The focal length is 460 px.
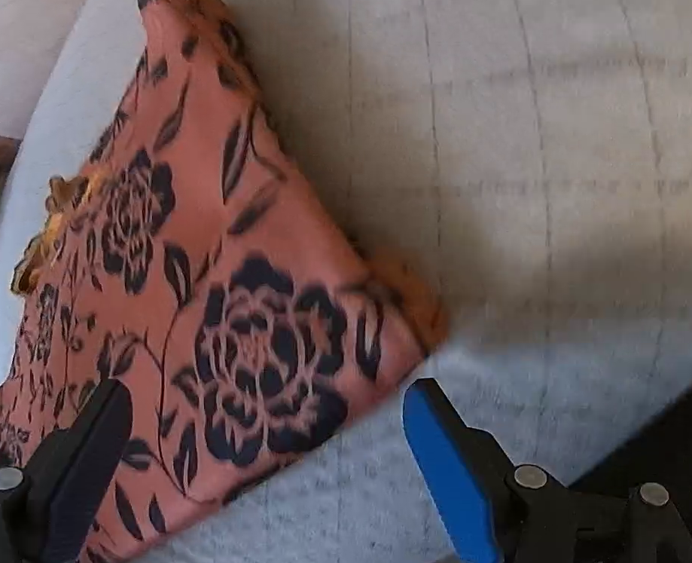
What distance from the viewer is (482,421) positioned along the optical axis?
5.41 inches

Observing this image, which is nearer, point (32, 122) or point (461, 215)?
point (461, 215)

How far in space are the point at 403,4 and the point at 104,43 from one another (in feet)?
1.298

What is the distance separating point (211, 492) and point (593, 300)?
15.1 centimetres

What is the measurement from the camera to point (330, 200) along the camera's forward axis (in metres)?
0.186

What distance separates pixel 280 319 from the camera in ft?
0.486

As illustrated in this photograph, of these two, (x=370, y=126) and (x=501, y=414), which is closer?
(x=501, y=414)

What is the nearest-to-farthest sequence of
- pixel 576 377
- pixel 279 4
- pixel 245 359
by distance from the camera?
pixel 576 377 → pixel 245 359 → pixel 279 4

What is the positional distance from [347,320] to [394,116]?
84mm

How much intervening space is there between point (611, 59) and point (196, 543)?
0.284 meters

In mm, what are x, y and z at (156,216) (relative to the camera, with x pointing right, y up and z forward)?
(-88, 30, 204)

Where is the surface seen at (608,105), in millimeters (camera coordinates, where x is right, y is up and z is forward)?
(82, 50, 117)

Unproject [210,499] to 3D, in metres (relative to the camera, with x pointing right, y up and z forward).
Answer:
(-0.051, -0.089, 0.167)

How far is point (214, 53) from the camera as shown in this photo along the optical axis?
0.183 m

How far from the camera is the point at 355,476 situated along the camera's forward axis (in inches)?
6.44

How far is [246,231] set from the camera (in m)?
0.162

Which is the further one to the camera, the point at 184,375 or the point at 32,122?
the point at 32,122

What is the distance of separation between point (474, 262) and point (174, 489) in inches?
5.97

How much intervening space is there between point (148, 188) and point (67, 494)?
173mm

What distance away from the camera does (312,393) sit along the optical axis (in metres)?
0.140

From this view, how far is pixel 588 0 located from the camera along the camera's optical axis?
119mm

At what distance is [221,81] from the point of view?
17.6cm

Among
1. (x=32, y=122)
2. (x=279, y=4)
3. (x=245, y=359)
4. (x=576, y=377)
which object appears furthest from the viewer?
(x=32, y=122)
